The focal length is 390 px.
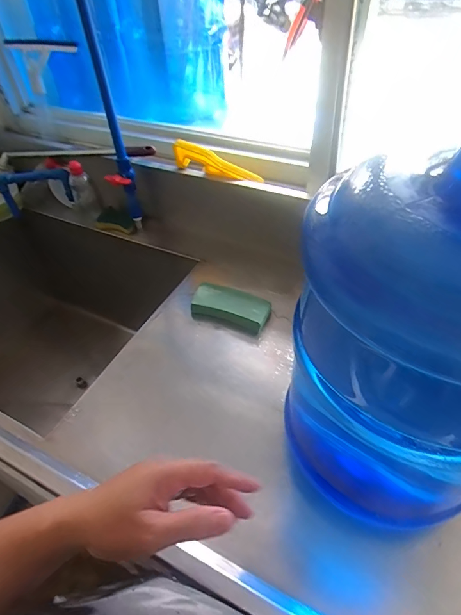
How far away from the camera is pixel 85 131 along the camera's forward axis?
40.64 inches

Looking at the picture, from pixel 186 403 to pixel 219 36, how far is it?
33.63 inches

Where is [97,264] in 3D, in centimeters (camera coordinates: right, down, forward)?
(-45.7, -14.6, 132.7)

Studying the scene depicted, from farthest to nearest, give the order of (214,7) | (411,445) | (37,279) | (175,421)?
(37,279), (214,7), (175,421), (411,445)

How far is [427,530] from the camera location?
45.6 centimetres

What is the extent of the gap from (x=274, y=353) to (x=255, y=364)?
40mm

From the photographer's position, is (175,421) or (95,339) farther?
(95,339)

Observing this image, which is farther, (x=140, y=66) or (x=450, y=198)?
(x=140, y=66)

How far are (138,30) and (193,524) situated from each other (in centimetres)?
117.5

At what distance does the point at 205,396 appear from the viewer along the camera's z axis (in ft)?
2.09

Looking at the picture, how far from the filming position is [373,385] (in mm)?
383

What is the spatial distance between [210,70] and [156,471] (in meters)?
0.98

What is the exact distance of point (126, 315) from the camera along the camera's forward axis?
4.977ft

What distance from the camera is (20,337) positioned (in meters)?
1.23

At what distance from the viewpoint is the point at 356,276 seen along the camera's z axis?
298 millimetres

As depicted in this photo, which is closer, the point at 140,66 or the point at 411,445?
the point at 411,445

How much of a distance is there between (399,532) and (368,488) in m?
0.06

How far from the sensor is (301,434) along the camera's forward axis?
0.51 meters

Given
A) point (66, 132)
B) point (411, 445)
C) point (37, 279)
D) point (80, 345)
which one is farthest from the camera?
point (80, 345)

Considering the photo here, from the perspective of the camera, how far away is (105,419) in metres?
0.61

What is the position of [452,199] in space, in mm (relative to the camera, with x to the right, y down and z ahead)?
(154, -75, 268)

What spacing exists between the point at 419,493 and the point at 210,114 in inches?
37.98

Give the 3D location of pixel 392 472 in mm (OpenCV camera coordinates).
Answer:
(191, 194, 456)
